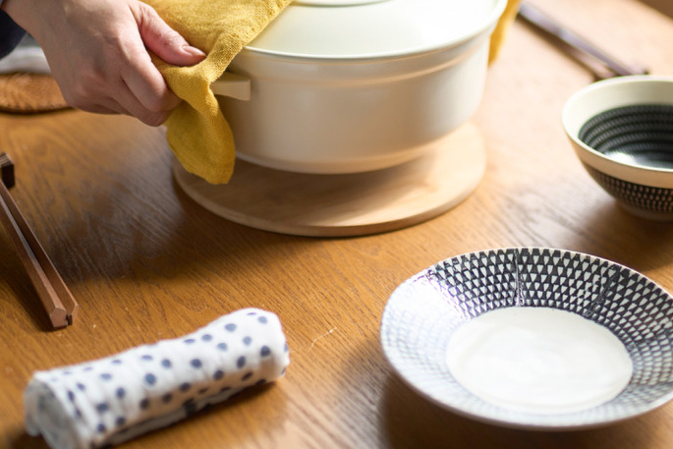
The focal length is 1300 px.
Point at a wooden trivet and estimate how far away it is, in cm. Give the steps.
Location: (346, 193)
Opposite edges: (193, 198), (481, 175)
Size in pixels = √((481 − 193)² + (198 − 175)²) = 289 px
Physical size ≈ 23.0 cm
Depth = focal length × physical size ÷ size in pixels = 1300 × 23.0 ÷ 289 = 103.5 cm
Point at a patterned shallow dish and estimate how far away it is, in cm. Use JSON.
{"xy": [540, 339], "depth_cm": 85.4}
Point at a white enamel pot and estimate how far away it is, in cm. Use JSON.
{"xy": [364, 65], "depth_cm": 92.1}
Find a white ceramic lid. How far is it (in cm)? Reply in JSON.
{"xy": [387, 8], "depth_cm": 95.8}
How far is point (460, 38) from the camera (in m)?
0.95
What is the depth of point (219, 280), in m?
0.94
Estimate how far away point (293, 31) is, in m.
0.94
